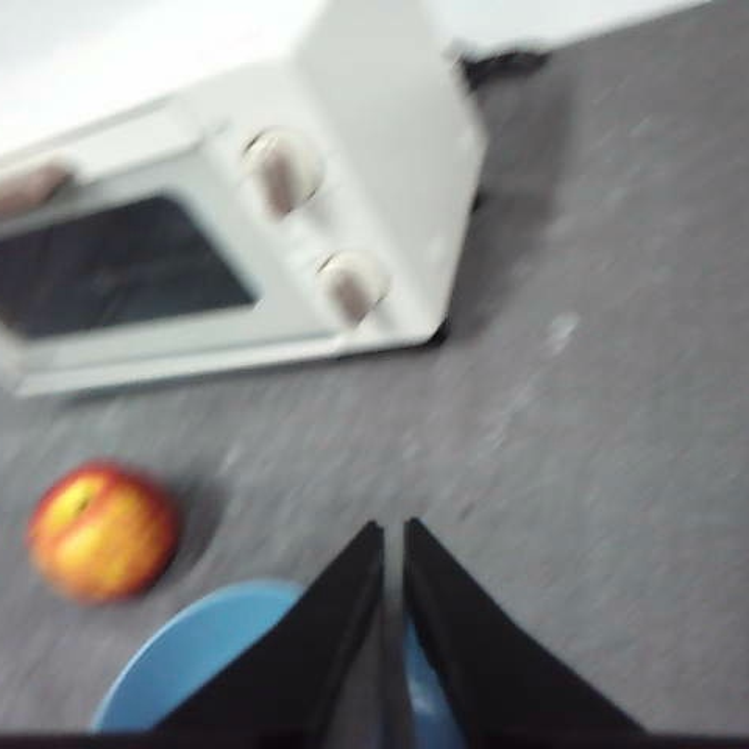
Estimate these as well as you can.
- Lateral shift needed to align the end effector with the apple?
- Left by 14.6 centimetres.
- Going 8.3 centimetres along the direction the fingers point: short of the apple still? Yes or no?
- Yes.
